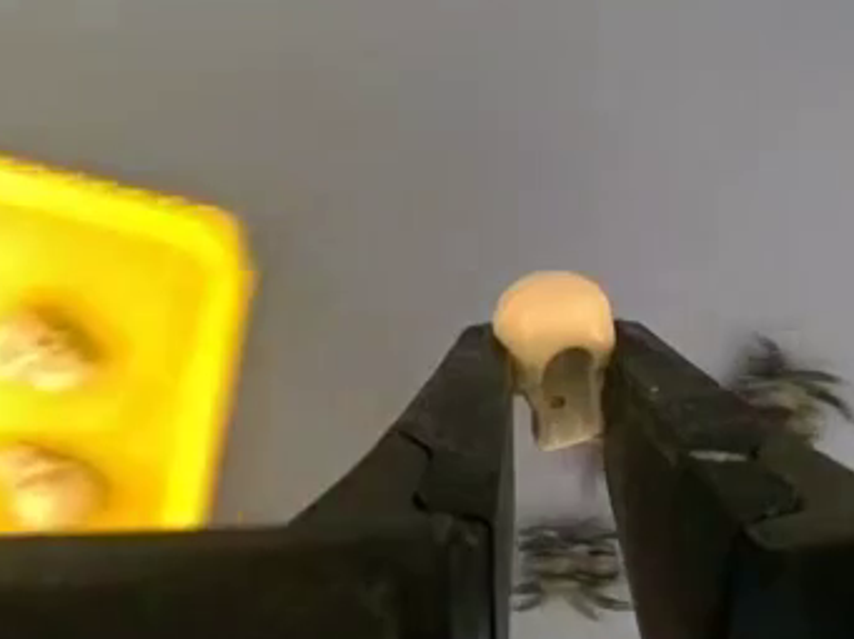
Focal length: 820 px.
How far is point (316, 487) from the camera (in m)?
0.192
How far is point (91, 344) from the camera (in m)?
0.182
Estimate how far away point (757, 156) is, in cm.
17.7
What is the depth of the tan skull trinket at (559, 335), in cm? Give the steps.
Physical span ≈ 2.2 cm
Opposite edges: (535, 274), (598, 435)
Span in the image = sqrt((598 - 535)^2 + (435 - 274)^2) = 173 px
Distance from the camera = focal length * physical span / span in the image = 820 * 2.2 / 173 = 10.4 cm
